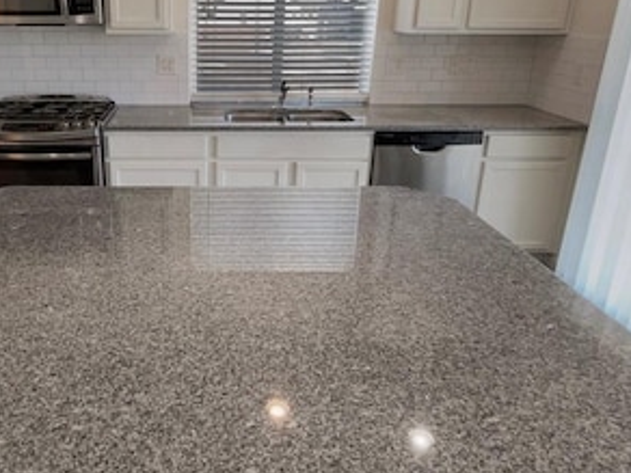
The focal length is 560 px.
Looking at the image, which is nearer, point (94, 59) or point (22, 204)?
point (22, 204)

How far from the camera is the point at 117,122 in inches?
114

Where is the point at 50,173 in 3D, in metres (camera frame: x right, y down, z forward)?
(-1.44, -0.34, 2.77)

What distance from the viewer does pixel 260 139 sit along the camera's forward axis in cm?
300

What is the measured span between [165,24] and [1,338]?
243 centimetres

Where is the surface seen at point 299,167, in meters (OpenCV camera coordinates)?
(-0.12, -0.39, 3.09)

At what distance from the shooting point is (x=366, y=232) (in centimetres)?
160

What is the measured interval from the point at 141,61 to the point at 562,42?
246 cm

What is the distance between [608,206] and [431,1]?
140 centimetres

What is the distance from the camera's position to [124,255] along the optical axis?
4.36ft

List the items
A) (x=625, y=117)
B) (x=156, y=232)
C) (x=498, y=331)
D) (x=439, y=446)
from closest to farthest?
1. (x=439, y=446)
2. (x=498, y=331)
3. (x=156, y=232)
4. (x=625, y=117)

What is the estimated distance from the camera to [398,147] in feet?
10.4

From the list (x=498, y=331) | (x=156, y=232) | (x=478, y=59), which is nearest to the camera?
(x=498, y=331)

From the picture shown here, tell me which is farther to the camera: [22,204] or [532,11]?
[532,11]

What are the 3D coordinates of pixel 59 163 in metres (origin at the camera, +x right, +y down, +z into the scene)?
(-1.38, -0.40, 2.75)

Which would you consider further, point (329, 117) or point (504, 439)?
point (329, 117)

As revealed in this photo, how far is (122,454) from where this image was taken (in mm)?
770

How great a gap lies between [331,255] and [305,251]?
66mm

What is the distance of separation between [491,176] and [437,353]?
2.44 m

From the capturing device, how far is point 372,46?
355 centimetres

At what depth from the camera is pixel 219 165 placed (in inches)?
119

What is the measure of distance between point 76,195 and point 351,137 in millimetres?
1725

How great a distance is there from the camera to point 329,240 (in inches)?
60.1
